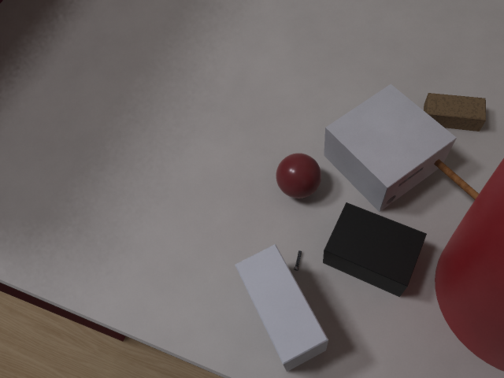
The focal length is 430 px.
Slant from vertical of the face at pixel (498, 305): 2°
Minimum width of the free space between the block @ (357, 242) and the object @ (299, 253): 18 mm
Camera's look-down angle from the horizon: 61°
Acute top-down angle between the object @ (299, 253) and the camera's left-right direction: 75°
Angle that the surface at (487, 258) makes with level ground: 89°
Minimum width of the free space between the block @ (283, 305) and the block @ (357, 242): 33 mm
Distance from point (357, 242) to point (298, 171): 75 mm
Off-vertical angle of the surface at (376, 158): 90°
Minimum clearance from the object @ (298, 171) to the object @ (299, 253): 45 mm
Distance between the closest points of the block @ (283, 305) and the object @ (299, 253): 8 mm
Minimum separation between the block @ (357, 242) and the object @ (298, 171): 30 mm
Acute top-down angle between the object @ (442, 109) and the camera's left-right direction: 13°
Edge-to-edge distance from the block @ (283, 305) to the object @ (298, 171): 57 mm
